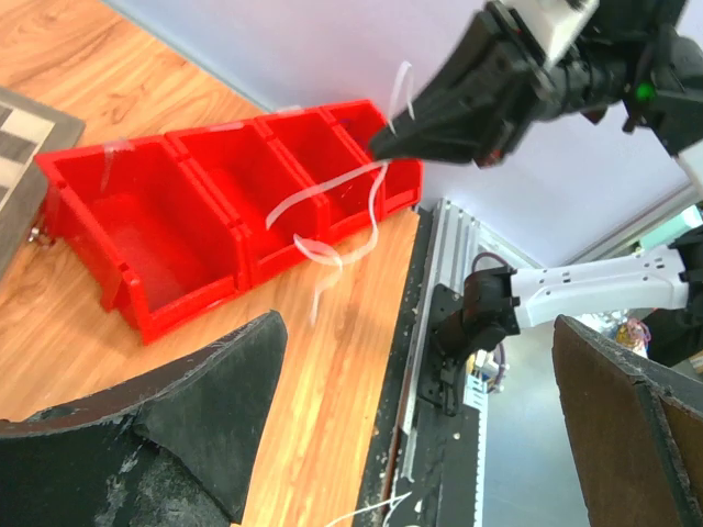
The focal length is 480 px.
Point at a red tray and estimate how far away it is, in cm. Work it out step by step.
Location: (157, 205)
Edge pixels: (206, 127), (236, 295)
Size in pixels = √((236 - 206)² + (295 - 127)²) = 171 px
Actual size ≈ 19.1 cm
Depth = focal length × actual size / size in pixels = 480 × 19.1 / 171 = 53.6 cm
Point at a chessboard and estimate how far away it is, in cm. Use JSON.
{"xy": [2, 126], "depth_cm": 44.6}
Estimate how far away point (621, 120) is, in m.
0.741
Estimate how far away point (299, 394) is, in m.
0.517
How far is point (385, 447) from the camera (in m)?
0.551
